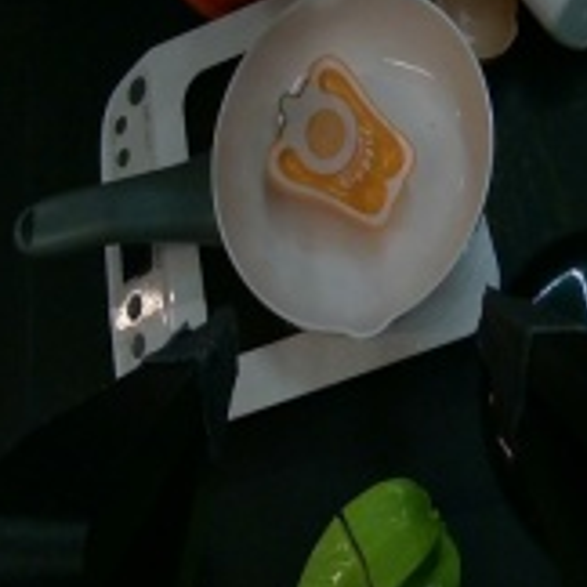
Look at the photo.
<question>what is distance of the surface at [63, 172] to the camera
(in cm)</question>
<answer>36.9 centimeters</answer>
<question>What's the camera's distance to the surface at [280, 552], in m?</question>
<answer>0.277 meters</answer>
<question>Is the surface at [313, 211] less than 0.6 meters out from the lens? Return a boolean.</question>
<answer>true</answer>
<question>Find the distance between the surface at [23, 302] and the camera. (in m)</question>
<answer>0.353 meters</answer>
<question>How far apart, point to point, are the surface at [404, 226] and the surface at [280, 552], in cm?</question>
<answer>13.0 centimeters</answer>
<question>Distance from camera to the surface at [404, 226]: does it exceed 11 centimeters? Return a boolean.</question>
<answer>true</answer>
